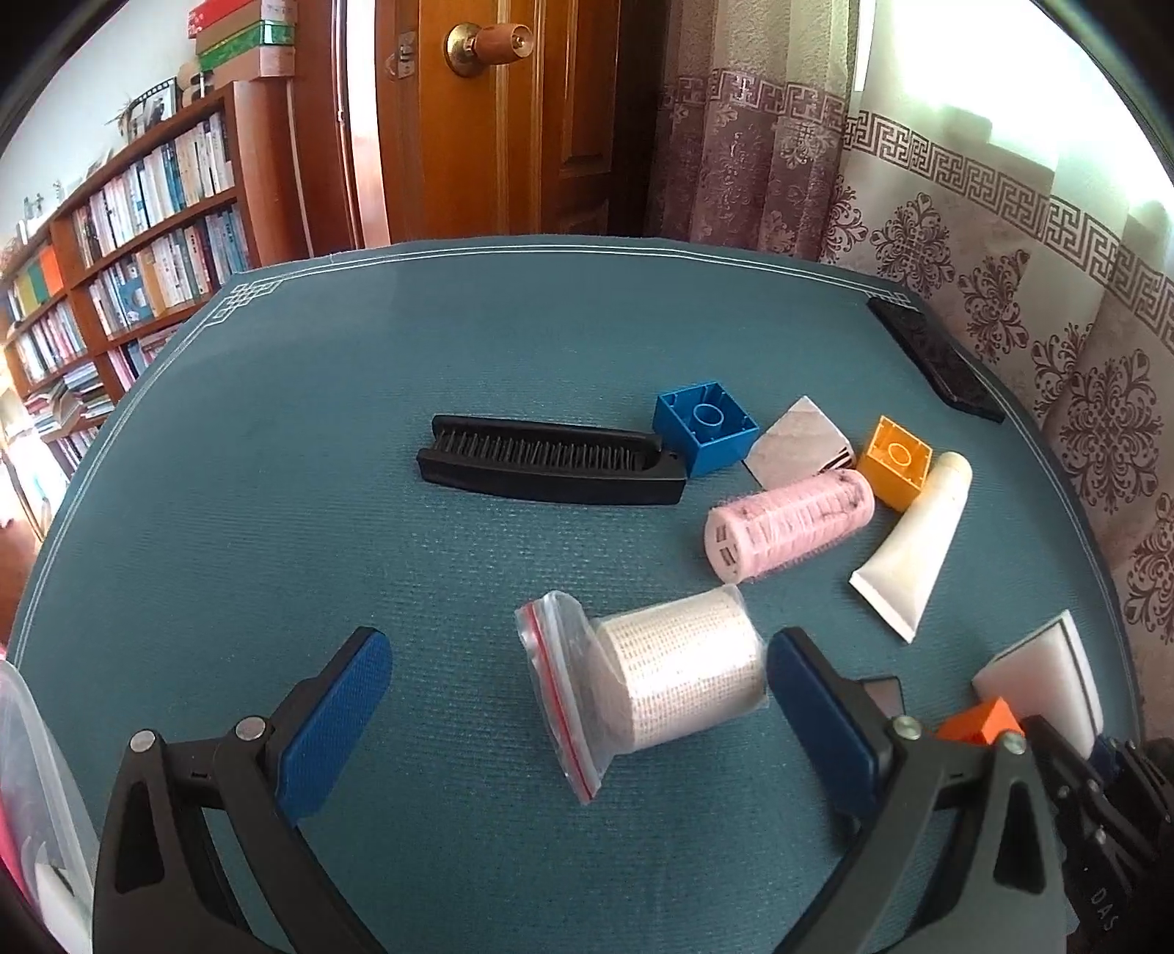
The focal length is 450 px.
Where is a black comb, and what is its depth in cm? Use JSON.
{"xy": [483, 455], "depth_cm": 16.8}
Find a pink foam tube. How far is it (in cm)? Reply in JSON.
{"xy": [768, 531], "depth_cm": 13.8}
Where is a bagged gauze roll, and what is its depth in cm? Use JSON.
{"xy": [621, 684], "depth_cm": 9.6}
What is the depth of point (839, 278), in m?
0.37
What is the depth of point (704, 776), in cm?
11.1
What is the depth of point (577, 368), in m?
0.23
